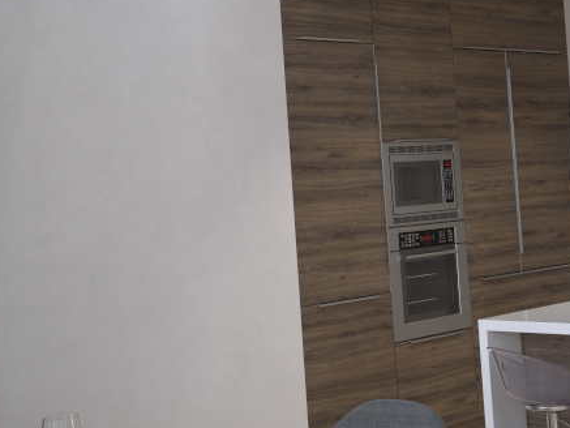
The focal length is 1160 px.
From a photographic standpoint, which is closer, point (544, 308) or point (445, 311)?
point (544, 308)

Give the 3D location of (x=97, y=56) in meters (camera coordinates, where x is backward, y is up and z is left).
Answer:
(-4.73, 0.64, 0.76)

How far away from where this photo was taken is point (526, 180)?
21.4 feet

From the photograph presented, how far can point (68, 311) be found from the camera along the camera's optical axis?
462 centimetres

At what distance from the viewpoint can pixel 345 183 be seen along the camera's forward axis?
5599mm

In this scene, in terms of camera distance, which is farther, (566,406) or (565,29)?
(565,29)

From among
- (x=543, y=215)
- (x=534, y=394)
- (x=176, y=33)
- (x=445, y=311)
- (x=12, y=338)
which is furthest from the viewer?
(x=445, y=311)

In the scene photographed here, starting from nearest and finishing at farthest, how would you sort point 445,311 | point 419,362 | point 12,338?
point 12,338 → point 419,362 → point 445,311

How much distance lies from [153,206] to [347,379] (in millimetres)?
1361

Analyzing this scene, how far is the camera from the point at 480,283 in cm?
622

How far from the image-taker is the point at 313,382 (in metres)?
5.43

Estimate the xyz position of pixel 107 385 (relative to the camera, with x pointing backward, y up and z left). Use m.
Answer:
(-4.73, -0.68, 0.70)

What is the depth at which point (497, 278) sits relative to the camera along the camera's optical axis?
6.32 m

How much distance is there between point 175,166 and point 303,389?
1.22m

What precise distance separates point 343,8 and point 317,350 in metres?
1.66

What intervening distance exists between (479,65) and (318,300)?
1727 mm

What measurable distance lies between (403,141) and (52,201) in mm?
1988

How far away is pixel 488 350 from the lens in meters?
4.17

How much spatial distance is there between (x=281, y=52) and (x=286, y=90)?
177 mm

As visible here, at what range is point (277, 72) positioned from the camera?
17.5 feet

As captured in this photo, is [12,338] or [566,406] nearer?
[566,406]

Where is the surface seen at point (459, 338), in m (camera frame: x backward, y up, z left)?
(-6.10, -0.66, -0.92)

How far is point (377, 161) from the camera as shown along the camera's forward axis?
18.9 ft
